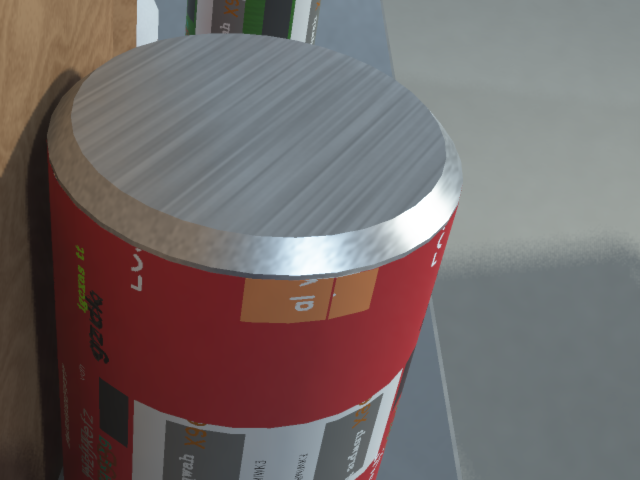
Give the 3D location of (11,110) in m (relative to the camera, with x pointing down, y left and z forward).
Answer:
(-0.021, 0.049, 0.145)

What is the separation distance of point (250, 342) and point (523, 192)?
71.83 inches

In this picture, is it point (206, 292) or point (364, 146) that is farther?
point (364, 146)

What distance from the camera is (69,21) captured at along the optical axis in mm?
171

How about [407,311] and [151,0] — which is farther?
[151,0]

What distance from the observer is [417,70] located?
2.272m

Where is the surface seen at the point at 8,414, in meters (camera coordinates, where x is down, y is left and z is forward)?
(0.033, 0.059, 0.170)

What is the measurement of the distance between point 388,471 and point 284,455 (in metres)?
0.085

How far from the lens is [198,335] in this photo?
143 millimetres

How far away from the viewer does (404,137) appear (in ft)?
0.533

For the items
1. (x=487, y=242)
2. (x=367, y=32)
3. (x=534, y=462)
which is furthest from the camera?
(x=487, y=242)

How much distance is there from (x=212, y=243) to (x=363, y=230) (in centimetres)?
2.3

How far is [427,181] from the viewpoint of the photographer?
153 millimetres

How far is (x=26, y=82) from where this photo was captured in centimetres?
15.0

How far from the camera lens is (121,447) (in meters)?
0.168

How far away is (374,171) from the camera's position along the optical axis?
0.153 metres

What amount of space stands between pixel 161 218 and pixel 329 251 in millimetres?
26
